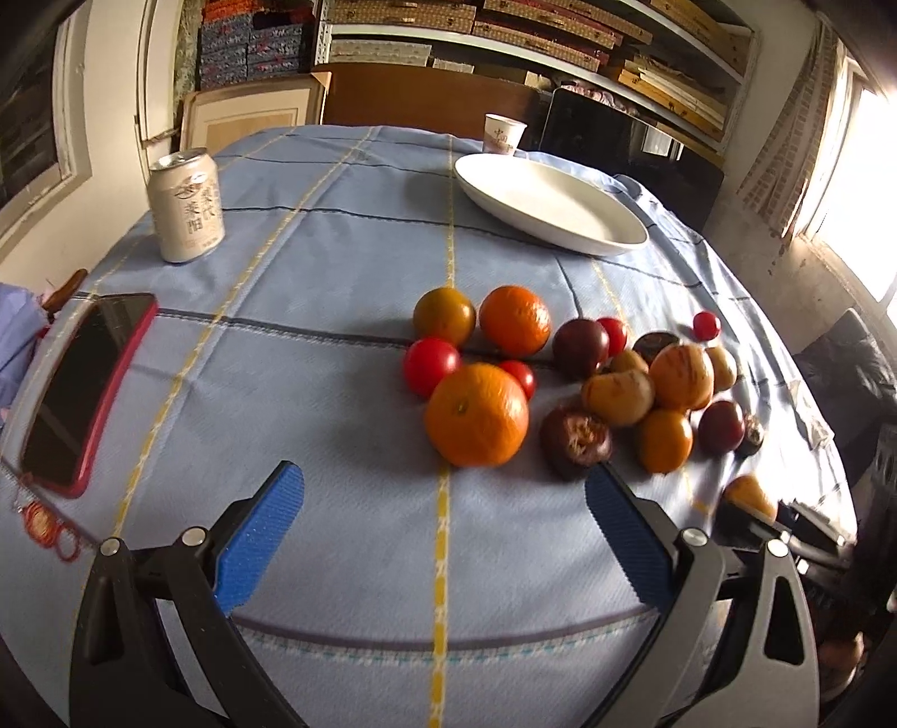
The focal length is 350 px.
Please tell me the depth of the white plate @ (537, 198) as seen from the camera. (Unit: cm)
Around 41.9 cm.
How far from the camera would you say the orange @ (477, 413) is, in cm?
Around 14.0 cm.
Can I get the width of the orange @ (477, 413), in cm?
Around 4.6 cm.
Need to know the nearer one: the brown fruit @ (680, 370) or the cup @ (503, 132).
The brown fruit.
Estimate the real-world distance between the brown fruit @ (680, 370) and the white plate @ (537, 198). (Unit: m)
Around 0.347 m.
